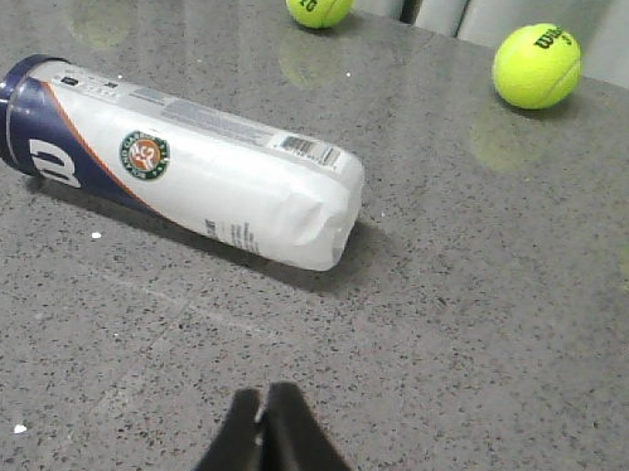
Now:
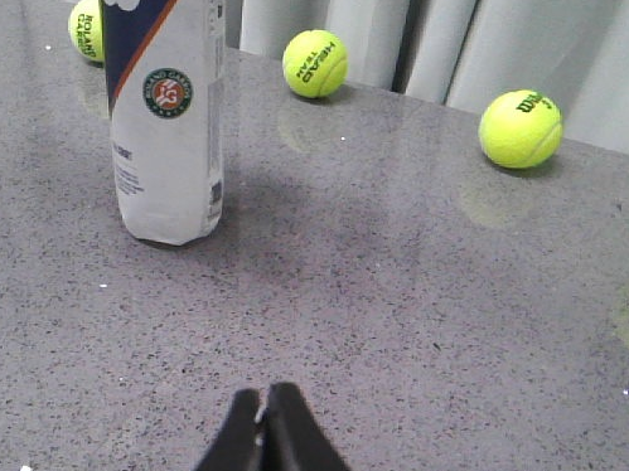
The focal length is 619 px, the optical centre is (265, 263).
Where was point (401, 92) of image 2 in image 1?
[411, 22]
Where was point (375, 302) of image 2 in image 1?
[379, 254]
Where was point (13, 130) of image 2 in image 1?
out of view
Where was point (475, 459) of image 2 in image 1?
[479, 417]
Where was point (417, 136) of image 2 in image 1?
[427, 72]
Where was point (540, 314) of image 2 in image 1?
[549, 266]
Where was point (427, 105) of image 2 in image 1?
[438, 37]
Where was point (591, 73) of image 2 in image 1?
[614, 5]
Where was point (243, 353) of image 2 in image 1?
[242, 307]
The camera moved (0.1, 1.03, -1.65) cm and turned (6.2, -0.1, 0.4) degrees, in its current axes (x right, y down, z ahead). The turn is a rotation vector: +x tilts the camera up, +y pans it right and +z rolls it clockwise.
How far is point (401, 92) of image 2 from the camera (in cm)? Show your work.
In image 1: (411, 22)
Lens distortion: small
Without the rotation = (411, 22) rotated by (-6.2, 0.1, -0.4) degrees = (406, 95)
Parallax in x = 406 - 401 = 5 px, too small to triangulate
Depth by eye ≈ 70.3 cm
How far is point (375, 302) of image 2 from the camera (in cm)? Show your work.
In image 1: (379, 254)
Lens distortion: small
Without the rotation = (379, 254) rotated by (-6.2, 0.1, -0.4) degrees = (381, 320)
Parallax in y = 320 - 302 = 18 px
Pixels from centre = 320 - 263 = 57 px
Depth = (focal length · move down - pixels from centre · move ahead) / parallax = (619 · 1.03 - 57 · (-1.65)) / 18 = (637.57 - (-94.05)) / 18 = 731.62 / 18 = 40.6 cm
